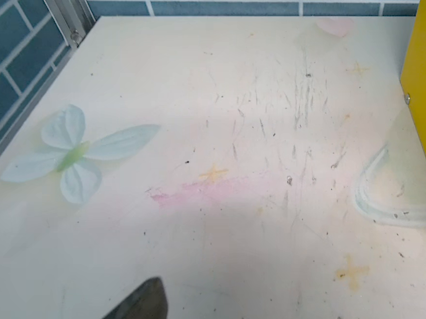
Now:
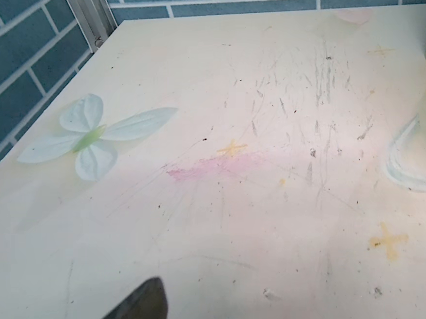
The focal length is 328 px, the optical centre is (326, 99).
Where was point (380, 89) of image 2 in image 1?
[355, 113]
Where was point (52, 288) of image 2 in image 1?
[47, 313]
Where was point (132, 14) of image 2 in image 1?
[110, 8]
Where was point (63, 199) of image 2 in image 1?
[51, 222]
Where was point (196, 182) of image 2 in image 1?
[179, 208]
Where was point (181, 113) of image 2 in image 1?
[163, 130]
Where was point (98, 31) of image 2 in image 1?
[73, 24]
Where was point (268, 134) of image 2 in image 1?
[248, 159]
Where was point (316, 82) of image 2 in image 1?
[295, 102]
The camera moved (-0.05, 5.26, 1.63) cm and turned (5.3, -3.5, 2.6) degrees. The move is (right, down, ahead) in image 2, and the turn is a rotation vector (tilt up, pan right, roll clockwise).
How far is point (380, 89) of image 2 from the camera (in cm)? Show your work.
In image 1: (355, 113)
Lens distortion: small
With the camera's turn undone = (355, 113) rotated by (-5.3, 3.5, -2.6) degrees = (377, 142)
Shift in y = 142 - 89 = 53 px
Pixels from centre = 142 - 99 = 43 px
Depth = (focal length × move down - pixels from centre × move ahead) / shift = (328 × 5.26 - 43 × 1.63) / 53 = (1725.28 - 70.09) / 53 = 1655.19 / 53 = 31.2 cm
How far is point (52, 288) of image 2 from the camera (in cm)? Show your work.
In image 1: (47, 313)
Lens distortion: small, but non-square pixels can throw off triangulation
Estimated depth ≈ 18.9 cm
